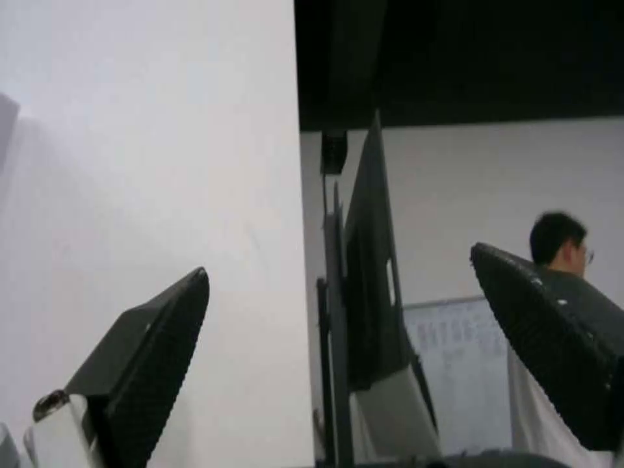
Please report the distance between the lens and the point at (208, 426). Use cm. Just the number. 75.5
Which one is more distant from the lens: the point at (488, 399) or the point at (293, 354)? point at (488, 399)
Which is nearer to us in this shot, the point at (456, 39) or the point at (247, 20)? point at (247, 20)
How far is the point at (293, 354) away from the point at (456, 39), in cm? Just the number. 365.3
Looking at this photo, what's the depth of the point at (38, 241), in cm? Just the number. 87.8
